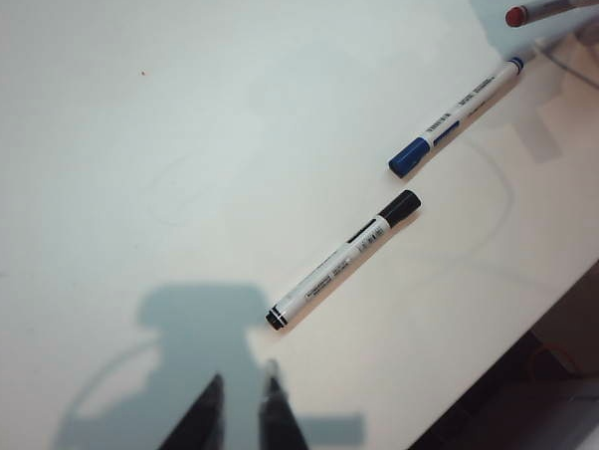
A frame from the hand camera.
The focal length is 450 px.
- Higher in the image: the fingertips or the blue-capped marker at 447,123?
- The blue-capped marker at 447,123
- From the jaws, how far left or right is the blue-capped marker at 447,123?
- Right 5 inches
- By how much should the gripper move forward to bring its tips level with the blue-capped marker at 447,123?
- 11 inches
